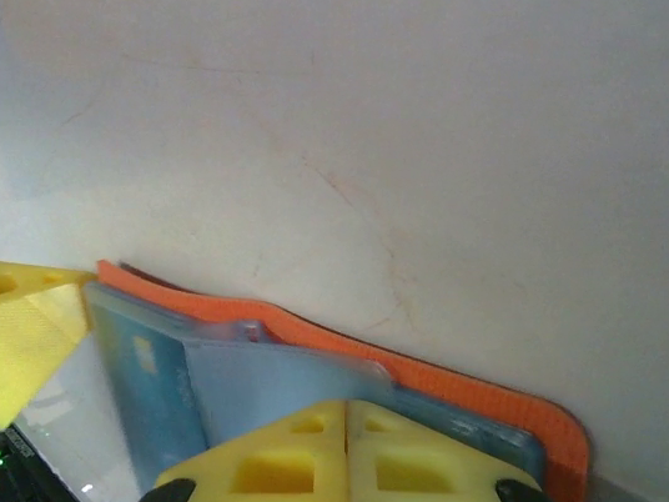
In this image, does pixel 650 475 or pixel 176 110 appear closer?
pixel 650 475

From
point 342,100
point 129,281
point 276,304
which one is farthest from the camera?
point 129,281

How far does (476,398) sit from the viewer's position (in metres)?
0.084

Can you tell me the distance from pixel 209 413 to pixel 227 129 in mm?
75

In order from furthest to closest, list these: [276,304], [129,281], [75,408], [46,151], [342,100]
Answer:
[75,408], [46,151], [129,281], [276,304], [342,100]

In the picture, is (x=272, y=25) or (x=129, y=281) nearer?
(x=272, y=25)

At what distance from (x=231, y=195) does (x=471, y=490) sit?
0.255 feet

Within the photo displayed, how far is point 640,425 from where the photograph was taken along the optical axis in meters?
0.068

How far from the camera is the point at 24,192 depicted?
0.659 feet

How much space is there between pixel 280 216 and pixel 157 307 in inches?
2.35

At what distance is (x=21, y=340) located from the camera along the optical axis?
0.513ft

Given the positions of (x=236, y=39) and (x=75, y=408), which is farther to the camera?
(x=75, y=408)

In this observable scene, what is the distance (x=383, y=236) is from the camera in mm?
87

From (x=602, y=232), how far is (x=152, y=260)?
0.400ft

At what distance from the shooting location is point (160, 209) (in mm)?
134

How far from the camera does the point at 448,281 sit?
0.267 ft

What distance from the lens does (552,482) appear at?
0.079 metres

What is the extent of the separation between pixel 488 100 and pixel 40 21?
0.142 metres

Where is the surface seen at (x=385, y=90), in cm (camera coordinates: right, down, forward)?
(0.8, -2.6, 7.8)

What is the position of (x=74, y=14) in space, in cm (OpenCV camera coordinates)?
(-7.1, -6.4, 13.2)

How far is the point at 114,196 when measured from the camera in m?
0.150

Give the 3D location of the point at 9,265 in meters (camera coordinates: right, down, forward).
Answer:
(-0.109, 0.005, 0.164)
